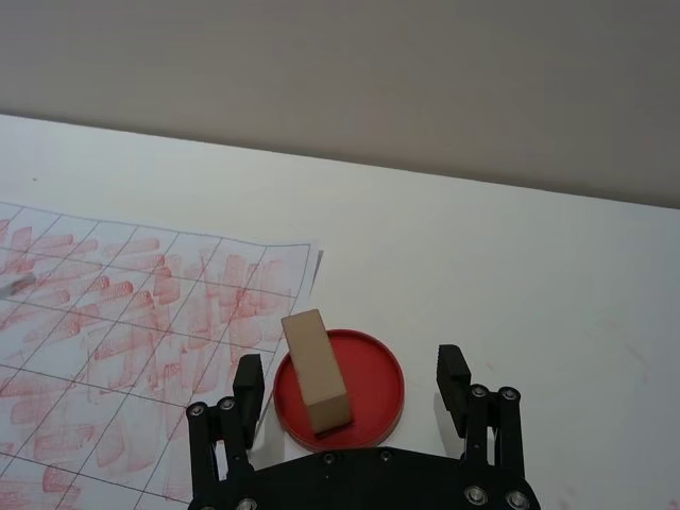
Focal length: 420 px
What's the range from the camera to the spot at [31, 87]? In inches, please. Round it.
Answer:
Around 15in
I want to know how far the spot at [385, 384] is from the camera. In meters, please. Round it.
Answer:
Around 0.21m
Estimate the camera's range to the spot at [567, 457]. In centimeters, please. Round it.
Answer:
Around 19cm
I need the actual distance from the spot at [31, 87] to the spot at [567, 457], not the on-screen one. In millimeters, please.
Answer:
Around 513mm
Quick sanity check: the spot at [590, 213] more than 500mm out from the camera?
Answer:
No
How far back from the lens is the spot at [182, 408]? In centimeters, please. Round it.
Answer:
Around 22cm
